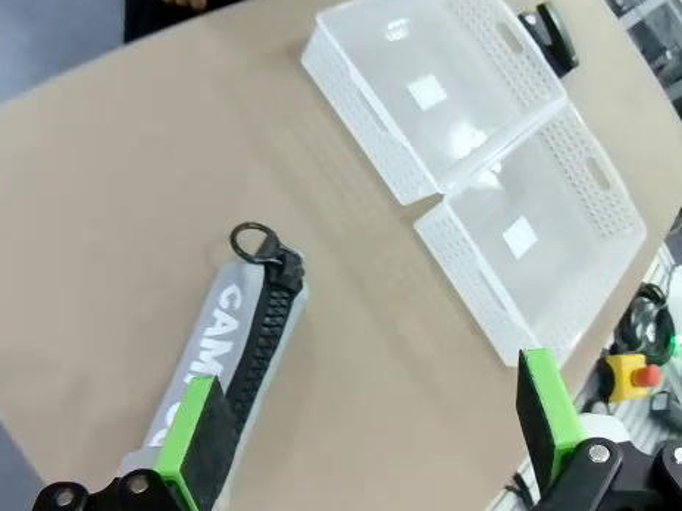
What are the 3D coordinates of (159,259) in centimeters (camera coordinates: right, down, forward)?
(-15.4, 0.4, 43.6)

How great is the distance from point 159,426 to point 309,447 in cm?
13.6

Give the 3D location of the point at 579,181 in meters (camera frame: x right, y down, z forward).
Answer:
(0.324, -0.097, 0.669)

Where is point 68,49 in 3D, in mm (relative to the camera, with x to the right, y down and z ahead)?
(-798, -599, 1338)

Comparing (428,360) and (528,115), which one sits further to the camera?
(528,115)

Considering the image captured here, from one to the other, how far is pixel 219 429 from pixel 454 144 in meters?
0.54

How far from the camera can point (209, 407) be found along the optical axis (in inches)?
5.17

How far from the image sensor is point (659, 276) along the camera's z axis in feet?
3.13

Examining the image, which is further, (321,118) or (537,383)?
(321,118)

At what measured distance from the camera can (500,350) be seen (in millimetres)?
564

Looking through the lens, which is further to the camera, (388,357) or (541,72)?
(541,72)

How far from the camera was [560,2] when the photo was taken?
0.83 meters

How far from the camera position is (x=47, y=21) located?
1.32 m

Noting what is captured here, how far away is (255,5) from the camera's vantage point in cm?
53.8

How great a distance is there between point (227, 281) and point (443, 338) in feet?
0.77

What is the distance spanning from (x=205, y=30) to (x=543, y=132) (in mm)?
453

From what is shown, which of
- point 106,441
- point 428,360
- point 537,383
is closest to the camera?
point 537,383

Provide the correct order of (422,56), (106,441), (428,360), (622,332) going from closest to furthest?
(106,441) → (428,360) → (422,56) → (622,332)

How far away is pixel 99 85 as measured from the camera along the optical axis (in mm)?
443

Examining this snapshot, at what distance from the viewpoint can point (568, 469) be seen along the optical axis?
0.290 ft

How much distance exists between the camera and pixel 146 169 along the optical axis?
0.45 metres

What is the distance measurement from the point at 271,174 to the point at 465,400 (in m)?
0.31

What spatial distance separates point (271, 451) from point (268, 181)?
248 mm
